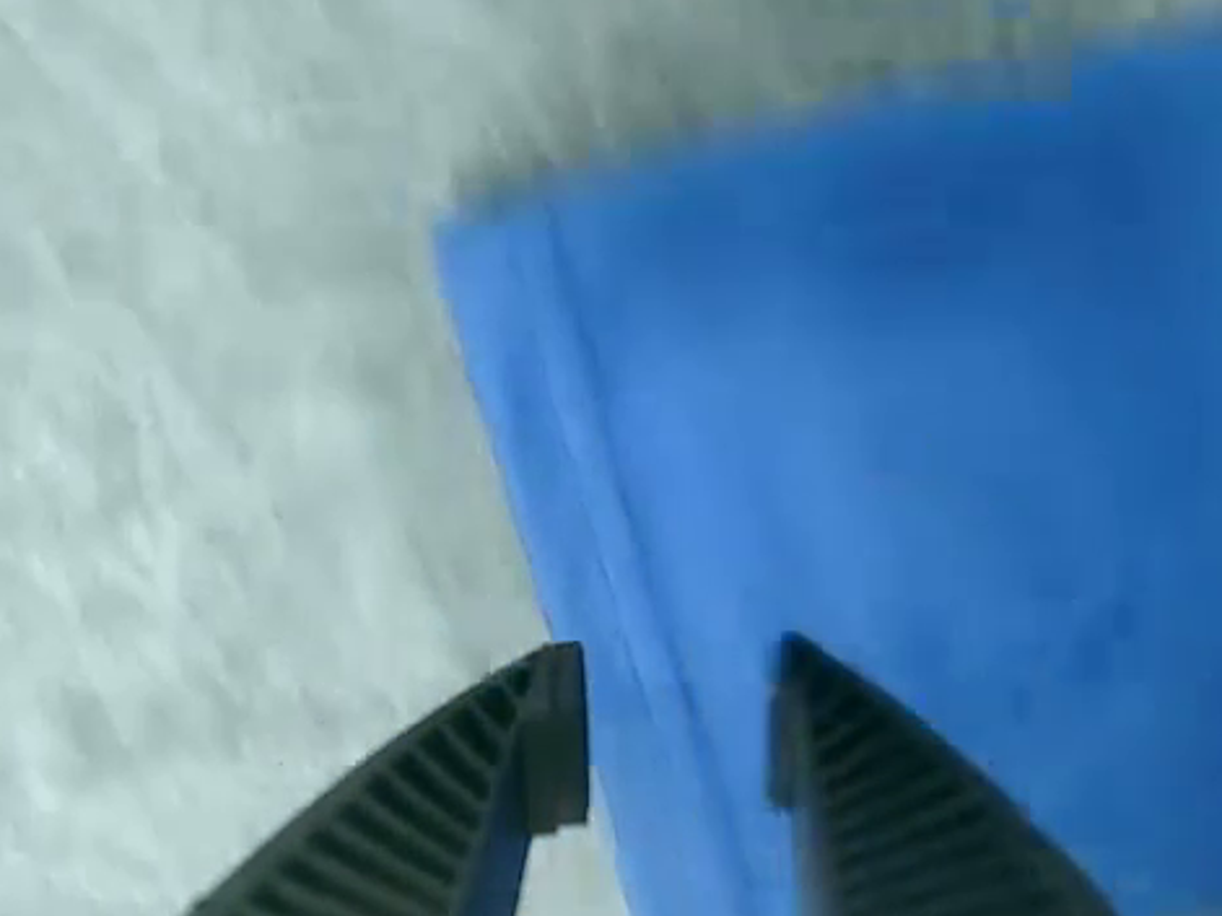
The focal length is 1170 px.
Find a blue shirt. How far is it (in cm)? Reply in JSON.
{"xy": [994, 502], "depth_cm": 18.7}
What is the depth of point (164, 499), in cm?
19.4
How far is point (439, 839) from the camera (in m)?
0.10
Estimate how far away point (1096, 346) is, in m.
0.18
